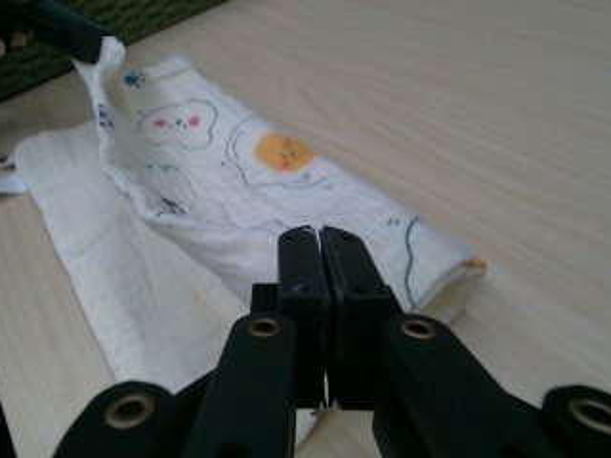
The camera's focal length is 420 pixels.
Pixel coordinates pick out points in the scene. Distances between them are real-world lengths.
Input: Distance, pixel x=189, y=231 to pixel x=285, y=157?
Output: Approximately 8.7 cm.
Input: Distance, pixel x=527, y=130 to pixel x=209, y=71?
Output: Approximately 25.3 cm.
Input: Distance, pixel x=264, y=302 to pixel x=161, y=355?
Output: Approximately 11.9 cm.
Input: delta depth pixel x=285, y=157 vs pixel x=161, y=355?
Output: Approximately 5.9 cm.
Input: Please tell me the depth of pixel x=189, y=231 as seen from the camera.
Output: Approximately 17.9 cm.
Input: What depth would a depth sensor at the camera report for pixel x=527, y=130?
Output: Approximately 26.2 cm.
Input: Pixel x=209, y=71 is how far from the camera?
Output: Approximately 35.9 cm.
